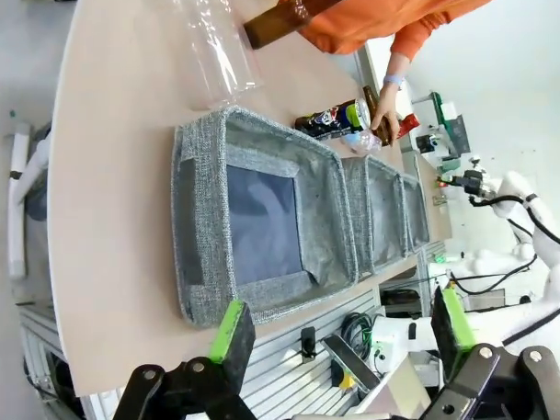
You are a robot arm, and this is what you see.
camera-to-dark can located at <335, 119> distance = 0.554 m
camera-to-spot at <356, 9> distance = 0.693 m
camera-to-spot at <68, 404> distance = 0.679 m
